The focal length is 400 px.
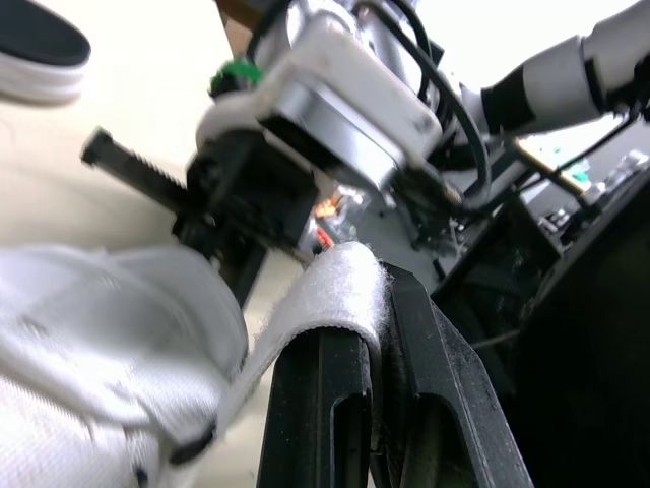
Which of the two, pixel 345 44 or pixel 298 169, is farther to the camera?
pixel 298 169

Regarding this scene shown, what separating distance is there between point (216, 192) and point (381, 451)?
0.367 ft

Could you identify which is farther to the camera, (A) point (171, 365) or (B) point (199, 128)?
(B) point (199, 128)

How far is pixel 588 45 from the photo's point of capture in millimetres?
294

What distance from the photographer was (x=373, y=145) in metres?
0.12

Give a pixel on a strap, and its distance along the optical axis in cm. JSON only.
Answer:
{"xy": [335, 291], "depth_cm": 7.1}

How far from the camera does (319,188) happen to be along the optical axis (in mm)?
161

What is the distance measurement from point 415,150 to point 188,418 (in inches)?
3.76

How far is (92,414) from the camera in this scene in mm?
92

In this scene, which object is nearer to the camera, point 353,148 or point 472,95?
point 353,148

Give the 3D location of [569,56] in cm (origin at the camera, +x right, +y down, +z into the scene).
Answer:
(18.5, -14.2, 29.9)

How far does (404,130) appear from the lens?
0.12 m

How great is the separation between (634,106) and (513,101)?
0.266 feet

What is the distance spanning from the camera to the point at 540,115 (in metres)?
0.31

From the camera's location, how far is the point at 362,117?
4.43 inches

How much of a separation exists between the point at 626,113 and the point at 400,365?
0.33 metres

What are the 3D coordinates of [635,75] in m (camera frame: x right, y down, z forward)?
(0.216, -0.117, 0.275)

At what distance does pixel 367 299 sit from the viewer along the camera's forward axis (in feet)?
0.23
